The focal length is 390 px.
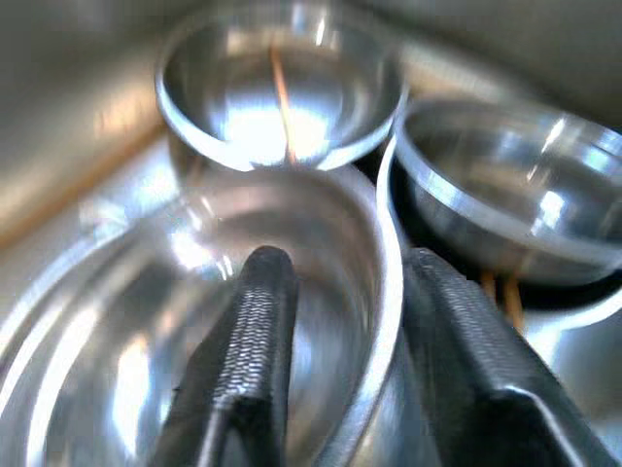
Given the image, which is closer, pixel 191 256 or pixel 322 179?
pixel 322 179

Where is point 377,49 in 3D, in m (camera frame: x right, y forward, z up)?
(0.054, 0.317, 0.143)

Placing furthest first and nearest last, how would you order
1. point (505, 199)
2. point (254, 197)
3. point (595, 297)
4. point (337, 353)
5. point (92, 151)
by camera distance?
point (92, 151) > point (505, 199) > point (595, 297) > point (254, 197) > point (337, 353)

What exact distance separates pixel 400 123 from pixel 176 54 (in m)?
0.179

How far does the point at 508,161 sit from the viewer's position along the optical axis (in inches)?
9.68

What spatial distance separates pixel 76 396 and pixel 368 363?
117mm

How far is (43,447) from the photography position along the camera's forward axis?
0.124 meters

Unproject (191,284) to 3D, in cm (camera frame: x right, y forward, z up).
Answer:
(-5.1, 17.1, -2.5)

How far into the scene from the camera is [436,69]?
1.030ft

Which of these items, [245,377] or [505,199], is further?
[505,199]

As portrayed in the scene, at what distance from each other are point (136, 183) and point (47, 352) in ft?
0.527

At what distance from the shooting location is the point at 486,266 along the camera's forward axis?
204 millimetres

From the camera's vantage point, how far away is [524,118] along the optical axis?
25.8 cm

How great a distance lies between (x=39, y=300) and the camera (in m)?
0.152

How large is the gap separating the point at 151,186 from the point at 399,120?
0.574 feet

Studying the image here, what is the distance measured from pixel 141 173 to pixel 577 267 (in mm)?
273

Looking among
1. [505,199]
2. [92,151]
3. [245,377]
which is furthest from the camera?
[92,151]

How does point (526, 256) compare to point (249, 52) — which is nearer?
point (526, 256)

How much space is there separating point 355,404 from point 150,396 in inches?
4.06

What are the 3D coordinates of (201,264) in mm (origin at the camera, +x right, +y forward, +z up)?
(-47, 172, -16)

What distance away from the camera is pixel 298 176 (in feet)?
0.496

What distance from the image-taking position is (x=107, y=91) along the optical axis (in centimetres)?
28.8

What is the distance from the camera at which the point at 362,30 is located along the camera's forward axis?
0.324 meters
